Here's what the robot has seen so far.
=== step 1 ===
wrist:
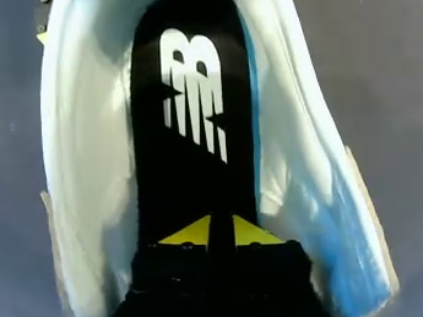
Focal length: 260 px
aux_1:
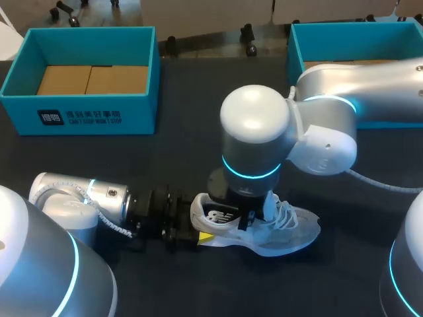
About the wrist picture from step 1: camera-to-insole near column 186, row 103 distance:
114 millimetres
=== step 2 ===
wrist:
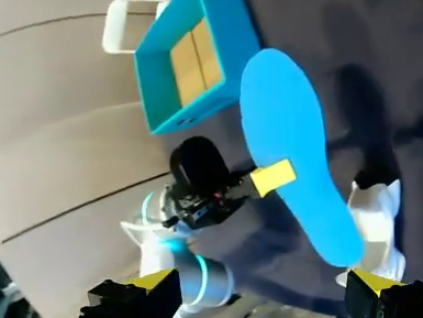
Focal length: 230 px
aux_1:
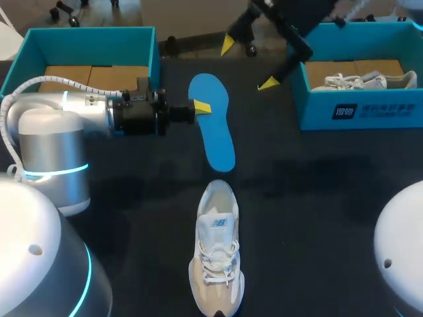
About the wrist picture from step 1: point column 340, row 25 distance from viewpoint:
149 millimetres
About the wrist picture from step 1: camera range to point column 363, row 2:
148 millimetres
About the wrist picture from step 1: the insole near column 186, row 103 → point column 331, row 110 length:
101 millimetres
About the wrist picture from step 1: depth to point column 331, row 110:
157 millimetres
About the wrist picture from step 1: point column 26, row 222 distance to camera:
149 millimetres
